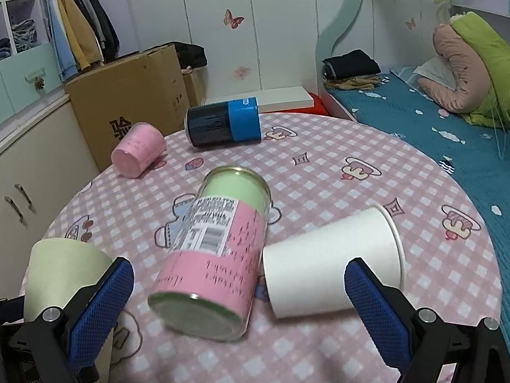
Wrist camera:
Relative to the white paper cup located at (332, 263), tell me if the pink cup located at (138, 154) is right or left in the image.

left

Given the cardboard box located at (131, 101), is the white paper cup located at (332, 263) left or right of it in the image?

right

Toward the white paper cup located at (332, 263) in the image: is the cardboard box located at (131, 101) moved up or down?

down

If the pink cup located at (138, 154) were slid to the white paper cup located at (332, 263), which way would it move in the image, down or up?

down

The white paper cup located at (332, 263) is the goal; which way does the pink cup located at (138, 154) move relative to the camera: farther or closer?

closer

